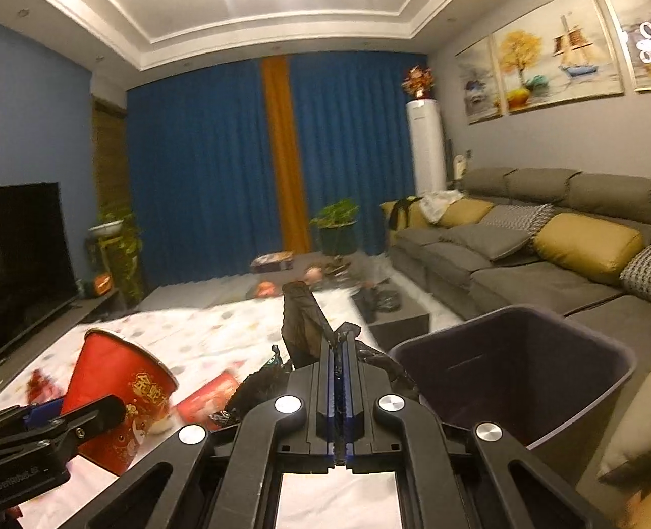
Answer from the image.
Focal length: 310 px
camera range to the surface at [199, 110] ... 9.7 feet
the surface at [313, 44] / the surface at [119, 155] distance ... 8.0 feet
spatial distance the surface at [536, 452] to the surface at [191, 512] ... 0.8 feet
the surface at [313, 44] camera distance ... 9.1 feet
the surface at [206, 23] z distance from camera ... 7.2 feet
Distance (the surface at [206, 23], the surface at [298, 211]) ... 7.5 feet
